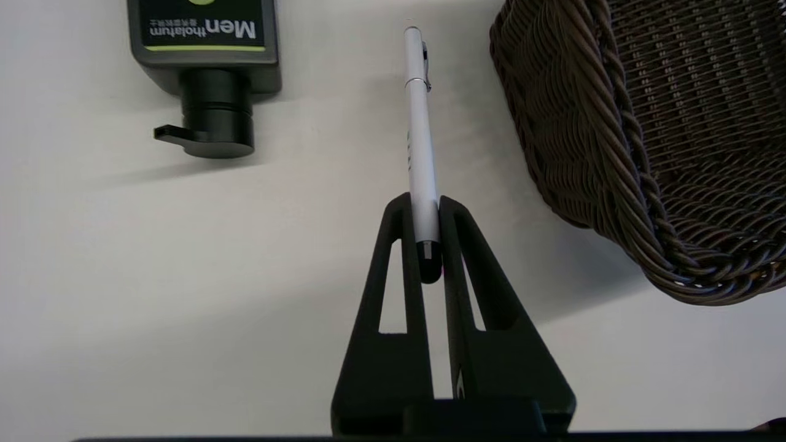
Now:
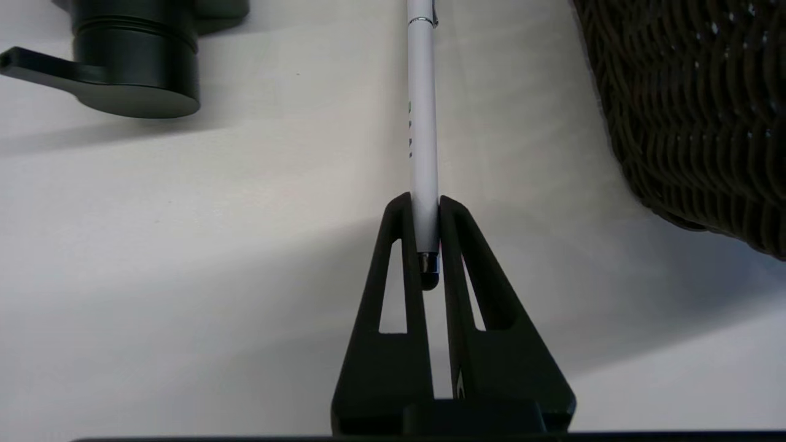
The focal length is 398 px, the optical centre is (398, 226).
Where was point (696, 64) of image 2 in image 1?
[568, 120]
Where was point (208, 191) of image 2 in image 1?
[255, 207]
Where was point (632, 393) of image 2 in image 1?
[552, 345]
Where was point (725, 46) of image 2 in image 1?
[572, 115]
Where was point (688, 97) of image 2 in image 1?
[561, 142]
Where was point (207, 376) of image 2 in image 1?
[255, 332]
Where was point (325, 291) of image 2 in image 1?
[333, 273]
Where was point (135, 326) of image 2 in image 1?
[206, 298]
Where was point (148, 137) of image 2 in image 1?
[215, 171]
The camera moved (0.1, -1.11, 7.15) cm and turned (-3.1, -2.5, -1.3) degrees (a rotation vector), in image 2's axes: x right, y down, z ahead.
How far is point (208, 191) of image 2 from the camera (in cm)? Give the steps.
Same point in image 1: (255, 207)
Lens distortion: small
With the camera's turn undone = (255, 207) rotated by (3.1, 2.5, 1.3) degrees = (274, 183)
Parallax in x = 274 - 208 = 66 px
Pixels from centre = 274 - 398 = -124 px
Depth = (focal length · move right - pixels from centre · move ahead) / parallax = (398 · 0.1 - (-124) · 7.15) / 66 = (39.8 - (-886.6)) / 66 = 926.4 / 66 = 14.0 cm
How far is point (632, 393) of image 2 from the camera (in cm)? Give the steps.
Same point in image 1: (552, 345)
Lens distortion: small
With the camera's turn undone = (552, 345) rotated by (3.1, 2.5, 1.3) degrees = (567, 327)
Parallax in y = 327 - 393 = -66 px
Pixels from centre = 327 - 226 = 101 px
Depth = (focal length · move down - pixels from centre · move ahead) / parallax = (398 · (-1.11) - 101 · 7.15) / (-66) = (-441.78 - 722.15) / (-66) = -1163.93 / (-66) = 17.6 cm
